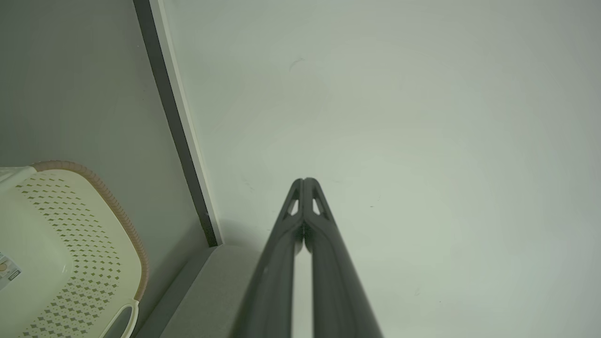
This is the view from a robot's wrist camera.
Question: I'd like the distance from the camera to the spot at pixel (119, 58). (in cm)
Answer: 46.5 cm.

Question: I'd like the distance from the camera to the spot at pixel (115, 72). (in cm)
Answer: 45.8 cm.

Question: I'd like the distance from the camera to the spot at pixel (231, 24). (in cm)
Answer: 46.3 cm.

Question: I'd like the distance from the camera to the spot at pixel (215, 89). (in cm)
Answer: 53.8 cm.

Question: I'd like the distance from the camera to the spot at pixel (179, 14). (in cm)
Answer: 46.5 cm.

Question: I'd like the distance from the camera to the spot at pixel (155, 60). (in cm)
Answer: 53.6 cm.

